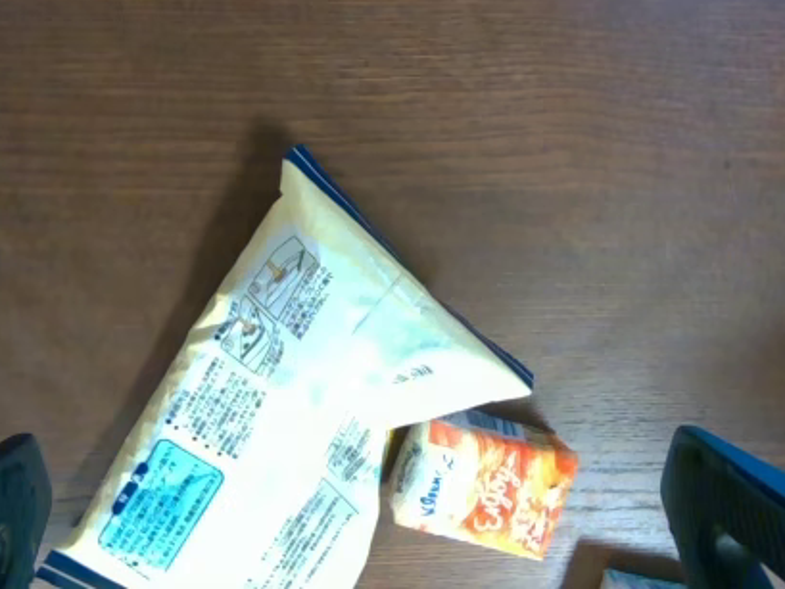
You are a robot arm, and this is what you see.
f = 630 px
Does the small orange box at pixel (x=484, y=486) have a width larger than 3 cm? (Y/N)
Y
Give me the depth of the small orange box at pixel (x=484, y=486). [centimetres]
27.8 cm
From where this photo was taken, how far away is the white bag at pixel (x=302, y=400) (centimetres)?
25.9 cm
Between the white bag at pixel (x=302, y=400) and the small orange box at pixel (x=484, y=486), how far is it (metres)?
0.093 m
